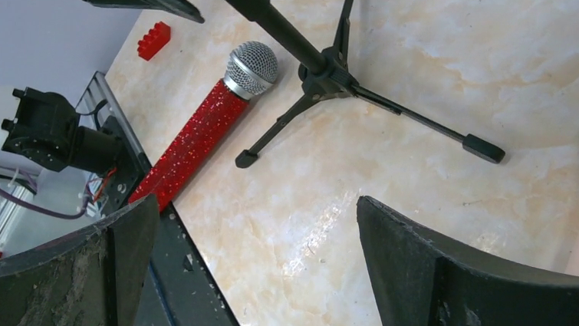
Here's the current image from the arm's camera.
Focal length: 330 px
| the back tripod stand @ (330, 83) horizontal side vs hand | right |
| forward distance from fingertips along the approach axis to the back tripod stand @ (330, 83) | 4.7 in |
